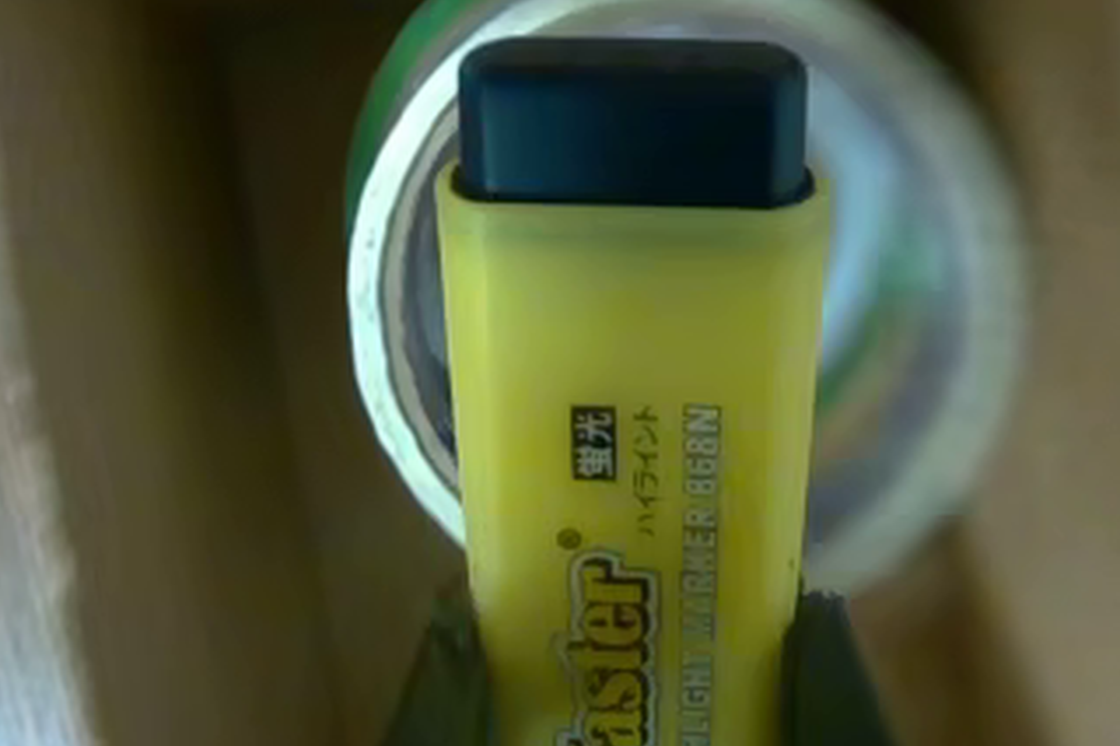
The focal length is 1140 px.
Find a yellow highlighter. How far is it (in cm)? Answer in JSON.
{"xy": [628, 194], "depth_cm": 7.3}
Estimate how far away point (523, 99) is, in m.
0.072
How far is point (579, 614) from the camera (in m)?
0.080
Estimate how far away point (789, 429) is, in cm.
7.7
